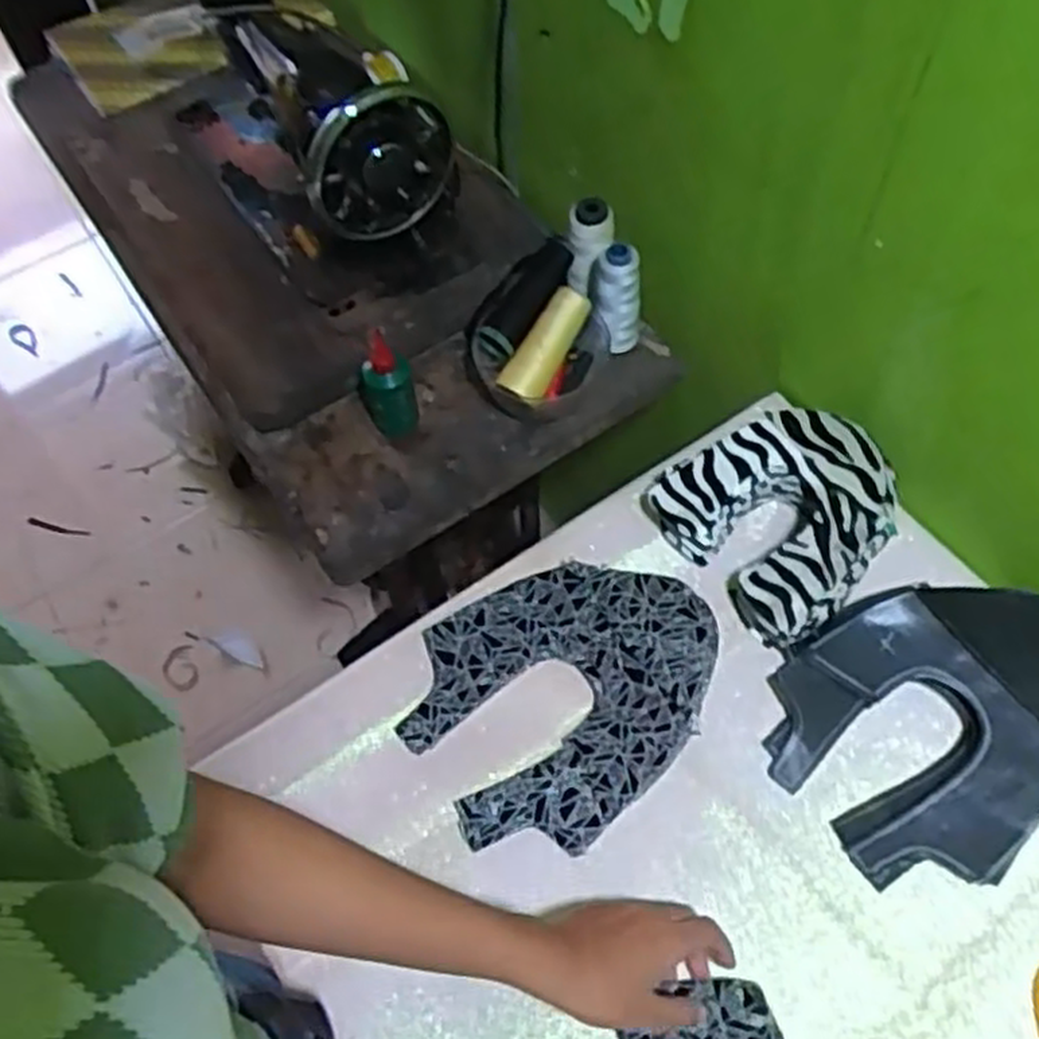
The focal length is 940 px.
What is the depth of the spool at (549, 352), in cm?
84.3
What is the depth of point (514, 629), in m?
0.70
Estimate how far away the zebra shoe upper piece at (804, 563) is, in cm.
75.7
